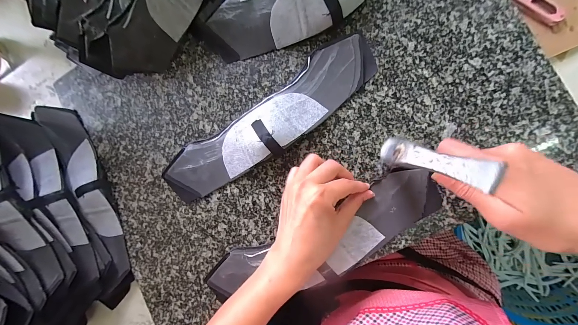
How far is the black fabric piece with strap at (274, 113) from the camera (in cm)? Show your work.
Opposite edges: (175, 193), (369, 49)
Real span ≈ 31.0 cm
Span in pixels = √((369 - 175)² + (193 - 49)²) = 242 px
Focal length ≈ 240 px
Depth = focal length × real span / span in pixels = 240 × 31.0 / 242 = 30.7 cm
